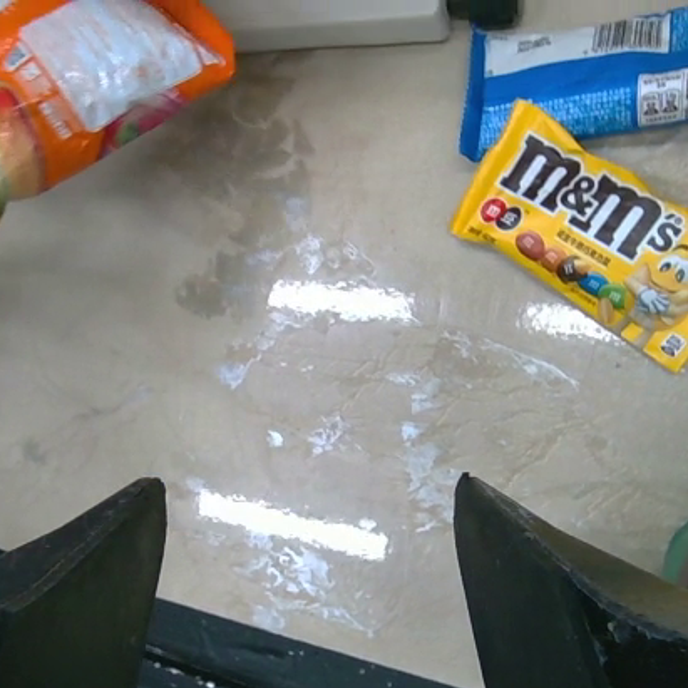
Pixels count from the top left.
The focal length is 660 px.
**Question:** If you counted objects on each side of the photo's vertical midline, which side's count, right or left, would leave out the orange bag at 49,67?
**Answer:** right

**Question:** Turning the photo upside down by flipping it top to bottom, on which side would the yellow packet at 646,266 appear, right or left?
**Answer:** right

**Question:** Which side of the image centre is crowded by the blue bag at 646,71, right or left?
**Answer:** right

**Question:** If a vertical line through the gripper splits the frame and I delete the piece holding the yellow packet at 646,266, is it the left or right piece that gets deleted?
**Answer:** right

